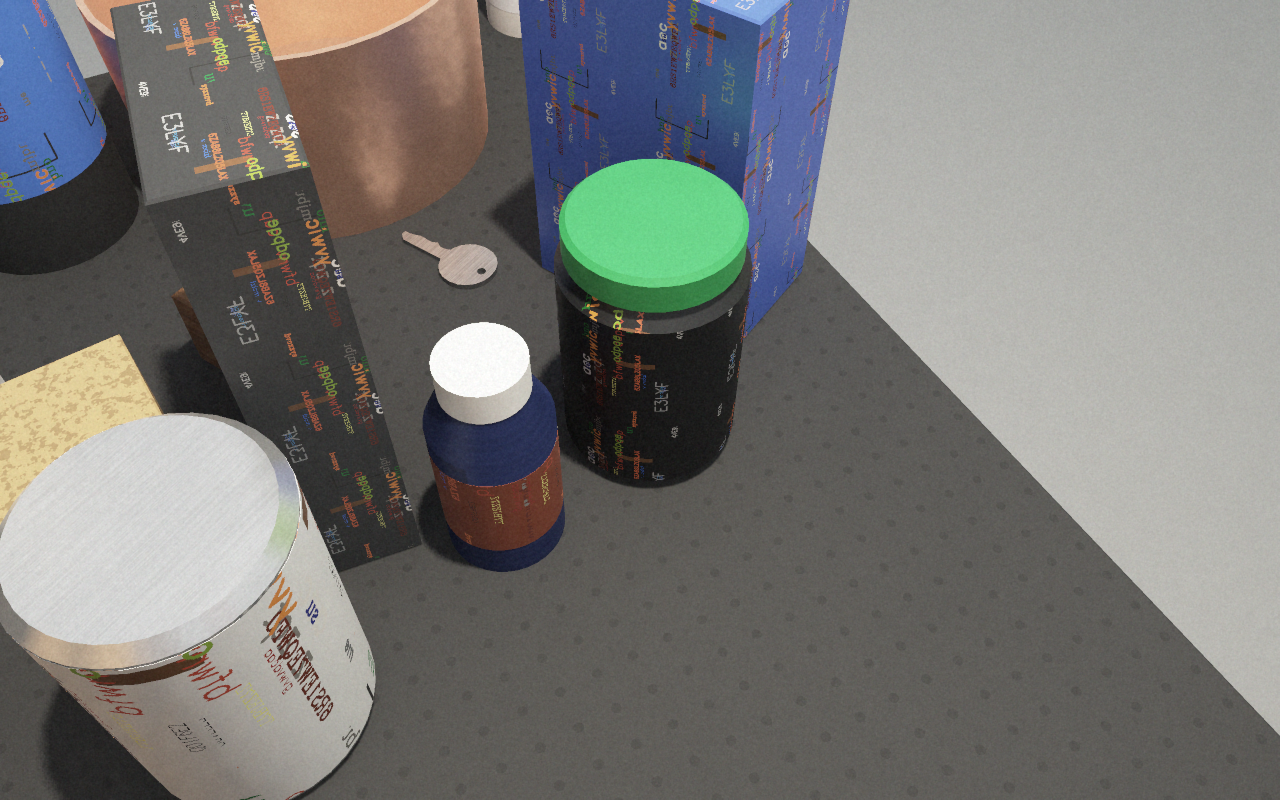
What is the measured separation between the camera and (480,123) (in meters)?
0.512

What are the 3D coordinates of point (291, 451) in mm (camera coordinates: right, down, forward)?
(-106, 16, 316)

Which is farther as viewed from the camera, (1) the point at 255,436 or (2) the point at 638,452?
(2) the point at 638,452

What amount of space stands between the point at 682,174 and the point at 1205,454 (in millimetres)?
1163

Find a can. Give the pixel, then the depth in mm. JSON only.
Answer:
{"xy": [190, 606], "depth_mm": 242}

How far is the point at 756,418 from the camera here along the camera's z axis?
1.370 ft

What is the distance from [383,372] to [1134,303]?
1.287 meters

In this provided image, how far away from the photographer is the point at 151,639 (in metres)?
0.237

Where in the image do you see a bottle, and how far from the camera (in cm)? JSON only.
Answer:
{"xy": [494, 449], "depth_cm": 32.1}

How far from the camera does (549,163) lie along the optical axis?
41.8 cm

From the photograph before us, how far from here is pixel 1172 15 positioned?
6.239ft

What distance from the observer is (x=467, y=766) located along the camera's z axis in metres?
0.329

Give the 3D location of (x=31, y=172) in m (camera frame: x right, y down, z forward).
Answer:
(-0.251, -0.094, 0.430)

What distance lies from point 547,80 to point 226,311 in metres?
0.169

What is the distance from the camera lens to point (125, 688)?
24.5 centimetres

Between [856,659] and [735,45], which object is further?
[856,659]

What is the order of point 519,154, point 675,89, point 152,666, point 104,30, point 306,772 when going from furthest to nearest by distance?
point 519,154
point 104,30
point 675,89
point 306,772
point 152,666

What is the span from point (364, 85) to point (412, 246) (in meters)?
0.077

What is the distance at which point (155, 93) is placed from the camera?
0.262 metres
